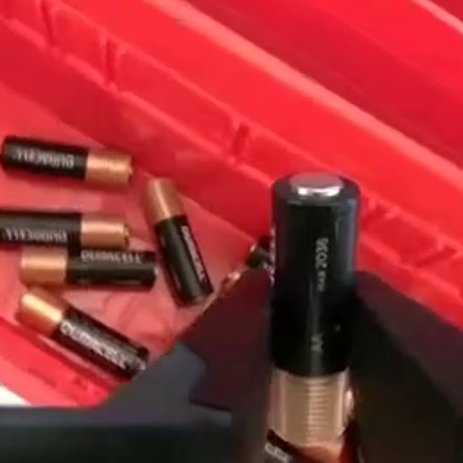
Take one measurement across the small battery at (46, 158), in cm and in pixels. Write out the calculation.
True size ~ 5.0 cm
Edges: (0, 151), (131, 171)
Size in pixels = sqrt((131 - 0)**2 + (171 - 151)**2) = 133 px
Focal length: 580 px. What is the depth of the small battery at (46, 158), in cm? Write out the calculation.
Depth = focal length * true size / size in pixels = 580 * 5.0 / 133 = 21.8 cm
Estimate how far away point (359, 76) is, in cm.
20.4
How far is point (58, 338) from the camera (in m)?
0.206
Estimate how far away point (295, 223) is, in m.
0.090
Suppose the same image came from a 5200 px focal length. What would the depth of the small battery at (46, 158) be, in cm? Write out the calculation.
Depth = focal length * true size / size in pixels = 5200 * 5.0 / 133 = 195.5 cm
